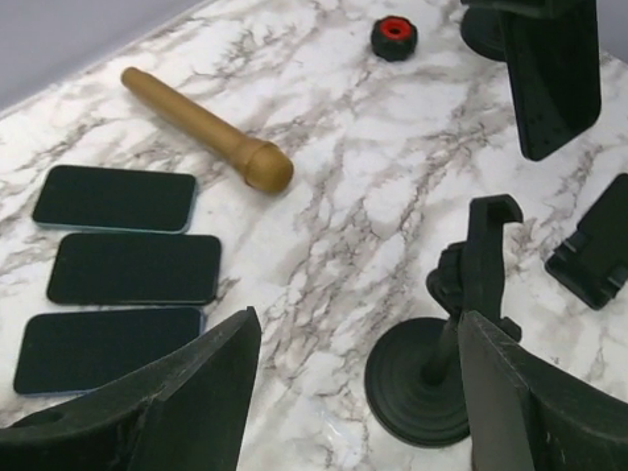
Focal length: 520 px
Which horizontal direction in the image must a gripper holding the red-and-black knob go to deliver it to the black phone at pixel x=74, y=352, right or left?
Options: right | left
left

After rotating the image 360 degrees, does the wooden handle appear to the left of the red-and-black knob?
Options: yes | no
yes

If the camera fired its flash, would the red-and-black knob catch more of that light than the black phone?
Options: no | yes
no

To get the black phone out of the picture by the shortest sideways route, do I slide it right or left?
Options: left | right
left

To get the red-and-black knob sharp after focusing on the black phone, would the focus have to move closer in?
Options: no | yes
no

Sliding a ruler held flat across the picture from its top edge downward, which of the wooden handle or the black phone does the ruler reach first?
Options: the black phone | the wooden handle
the wooden handle

